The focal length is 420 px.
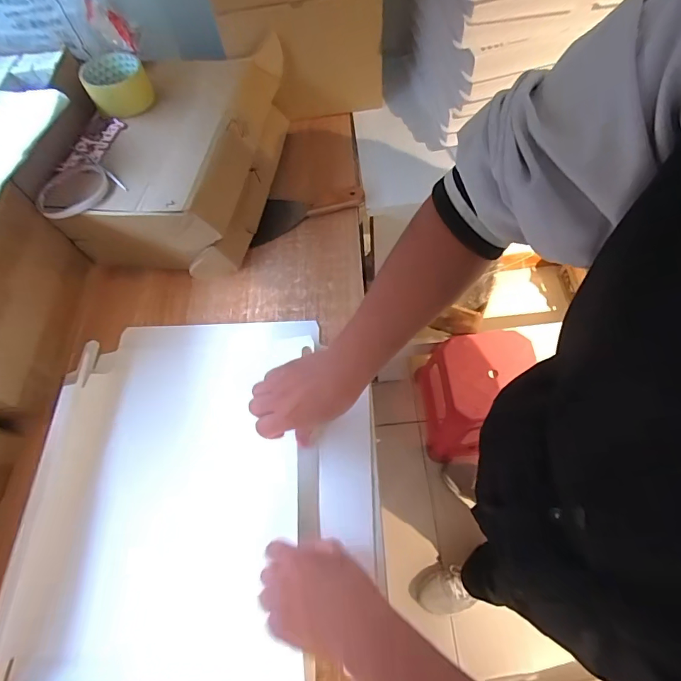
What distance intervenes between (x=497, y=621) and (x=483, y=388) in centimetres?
65.0

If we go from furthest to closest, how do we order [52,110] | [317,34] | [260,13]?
[317,34] > [260,13] > [52,110]

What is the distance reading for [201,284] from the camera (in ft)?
1.948

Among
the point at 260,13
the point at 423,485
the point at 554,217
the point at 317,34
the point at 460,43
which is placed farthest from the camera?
the point at 423,485

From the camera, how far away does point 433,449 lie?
1238 millimetres

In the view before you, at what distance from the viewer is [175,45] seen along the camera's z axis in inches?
28.39

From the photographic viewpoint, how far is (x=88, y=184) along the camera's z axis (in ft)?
1.737

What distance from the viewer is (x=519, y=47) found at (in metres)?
0.546

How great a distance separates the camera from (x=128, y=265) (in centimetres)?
63.0

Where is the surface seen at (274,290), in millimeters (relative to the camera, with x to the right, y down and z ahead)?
(-94, -71, 590)

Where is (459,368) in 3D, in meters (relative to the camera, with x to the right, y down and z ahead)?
(0.303, 0.072, 1.068)

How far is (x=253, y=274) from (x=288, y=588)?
15.74 inches

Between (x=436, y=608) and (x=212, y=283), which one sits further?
(x=436, y=608)

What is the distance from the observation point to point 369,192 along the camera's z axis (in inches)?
25.55

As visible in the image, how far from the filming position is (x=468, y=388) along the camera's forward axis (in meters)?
1.039

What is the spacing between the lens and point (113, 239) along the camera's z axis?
557mm

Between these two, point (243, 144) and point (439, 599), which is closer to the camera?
point (243, 144)

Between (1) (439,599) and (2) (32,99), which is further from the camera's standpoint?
(1) (439,599)

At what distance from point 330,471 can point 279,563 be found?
111 mm

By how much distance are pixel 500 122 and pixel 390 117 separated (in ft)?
1.757

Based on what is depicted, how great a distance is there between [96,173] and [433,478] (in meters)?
1.134

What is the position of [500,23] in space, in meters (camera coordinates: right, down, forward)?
(0.202, -0.400, 0.526)

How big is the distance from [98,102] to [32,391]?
395 mm
